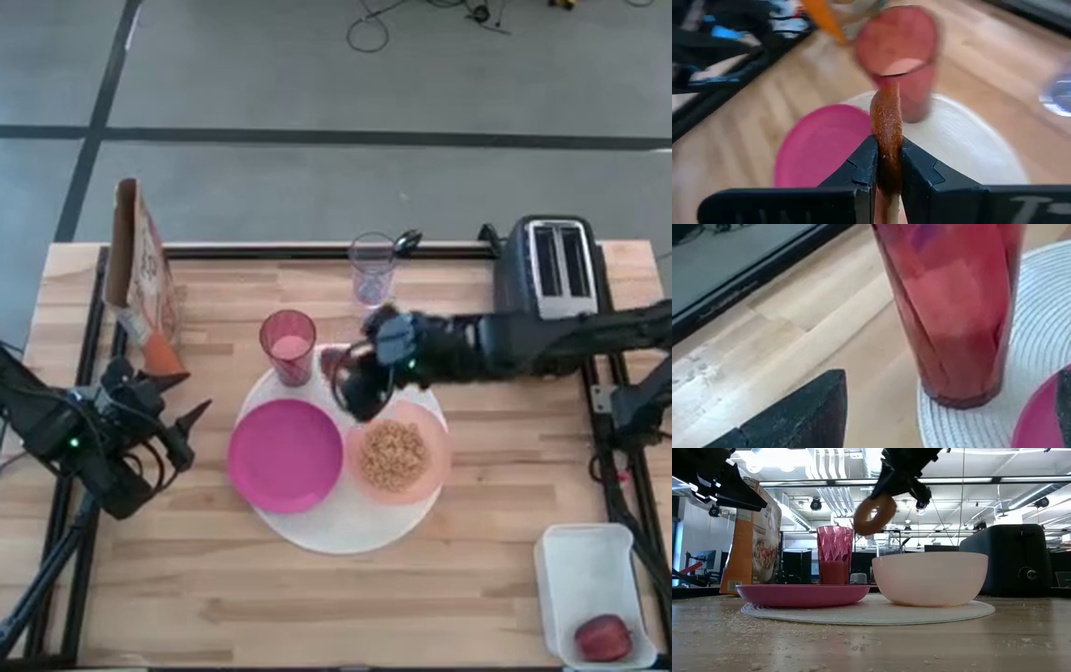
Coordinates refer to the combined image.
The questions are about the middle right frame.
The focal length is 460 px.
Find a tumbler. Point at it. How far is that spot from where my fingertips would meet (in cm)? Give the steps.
Where the fingertips would meet: at (953, 389), depth ≈ 11.0 cm
Tumbler: at (949, 269), depth ≈ 23.2 cm
Forward = object depth − fingertip depth = 23.2 − 11.0 = 12.2 cm
Right of the fingertips ≈ 1.0 cm
Down from the fingertips ≈ -3.9 cm
Distance = √(forward² + right² + down²) = √(12.2² + 1.0² + (-3.9)²) = 12.8 cm
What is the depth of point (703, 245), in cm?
233.5
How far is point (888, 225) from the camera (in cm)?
22.4
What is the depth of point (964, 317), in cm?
25.7
